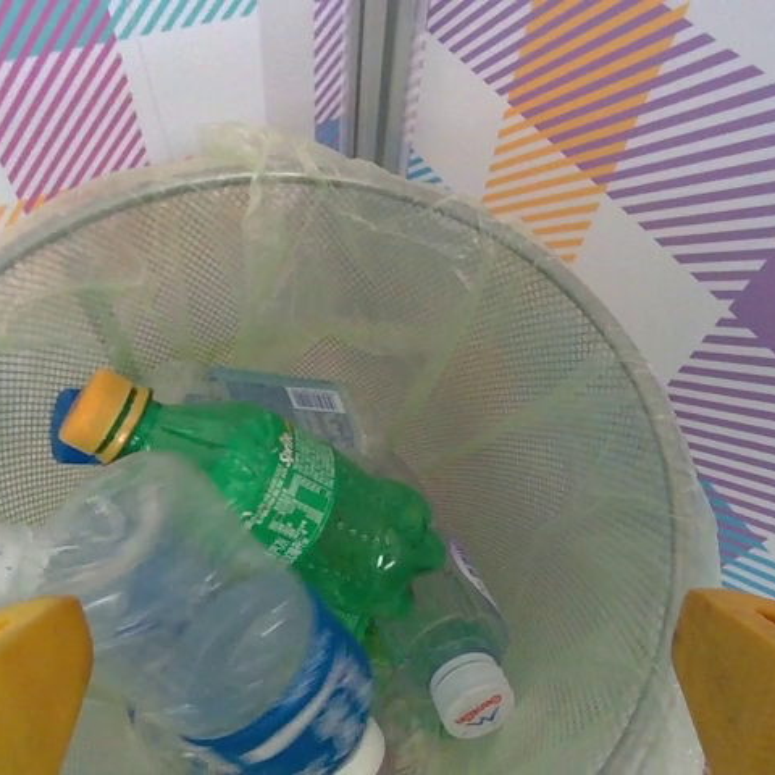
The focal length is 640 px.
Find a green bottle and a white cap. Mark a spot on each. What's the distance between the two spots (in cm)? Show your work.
Green bottle: pixel (352, 528), depth ≈ 24.7 cm
White cap: pixel (473, 698), depth ≈ 25.3 cm
Offset in the image plane ≈ 8.5 cm
Depth offset = 25.3 - 24.7 = 0.6 cm
Total distance = √(offset in the image plane² + depth offset²) = √(8.5² + 0.6²) = 8.5 cm
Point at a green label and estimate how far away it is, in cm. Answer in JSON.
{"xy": [294, 509], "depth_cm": 23.3}
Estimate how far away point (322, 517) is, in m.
0.24
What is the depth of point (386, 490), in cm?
26.6
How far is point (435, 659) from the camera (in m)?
0.27
